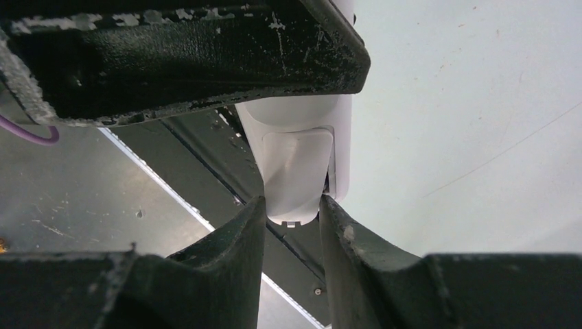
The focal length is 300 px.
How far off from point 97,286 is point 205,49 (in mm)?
56

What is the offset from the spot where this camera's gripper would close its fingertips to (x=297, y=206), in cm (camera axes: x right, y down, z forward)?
(0.3, 0.4, 0.4)

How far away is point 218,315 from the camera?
60 mm

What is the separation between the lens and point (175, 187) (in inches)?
14.91

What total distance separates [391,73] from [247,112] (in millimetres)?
235

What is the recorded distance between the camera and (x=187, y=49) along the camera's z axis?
6.9cm

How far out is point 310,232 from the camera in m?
0.400

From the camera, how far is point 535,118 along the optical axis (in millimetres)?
320

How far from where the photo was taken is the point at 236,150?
35.5 cm

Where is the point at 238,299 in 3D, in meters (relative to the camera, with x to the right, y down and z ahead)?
(-0.013, 0.031, 0.068)

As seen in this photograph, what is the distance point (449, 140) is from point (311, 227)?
0.201 m

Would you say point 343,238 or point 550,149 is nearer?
point 343,238

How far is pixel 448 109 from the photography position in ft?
1.054

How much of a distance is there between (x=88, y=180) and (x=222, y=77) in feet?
1.307

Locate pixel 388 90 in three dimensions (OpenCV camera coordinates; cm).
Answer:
(10.2, -8.1, 31.7)

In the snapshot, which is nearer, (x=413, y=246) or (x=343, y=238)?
(x=343, y=238)

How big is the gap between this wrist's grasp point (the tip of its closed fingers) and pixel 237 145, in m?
0.217

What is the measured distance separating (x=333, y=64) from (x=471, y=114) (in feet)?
1.008

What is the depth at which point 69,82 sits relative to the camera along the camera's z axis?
0.064 meters

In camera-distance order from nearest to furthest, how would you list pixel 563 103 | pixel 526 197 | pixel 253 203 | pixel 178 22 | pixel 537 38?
pixel 178 22
pixel 253 203
pixel 537 38
pixel 563 103
pixel 526 197

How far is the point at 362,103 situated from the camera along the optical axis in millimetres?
324

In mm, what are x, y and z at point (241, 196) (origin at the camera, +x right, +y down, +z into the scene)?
(-66, 39, 381)

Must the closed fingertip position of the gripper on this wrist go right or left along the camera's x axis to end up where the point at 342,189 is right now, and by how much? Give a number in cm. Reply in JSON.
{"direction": "right", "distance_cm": 2.6}

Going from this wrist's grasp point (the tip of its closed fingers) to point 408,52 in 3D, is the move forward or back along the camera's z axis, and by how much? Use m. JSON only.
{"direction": "forward", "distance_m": 0.150}

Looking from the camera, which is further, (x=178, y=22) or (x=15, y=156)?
(x=15, y=156)

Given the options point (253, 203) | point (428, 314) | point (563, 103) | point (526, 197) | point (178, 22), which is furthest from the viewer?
point (526, 197)
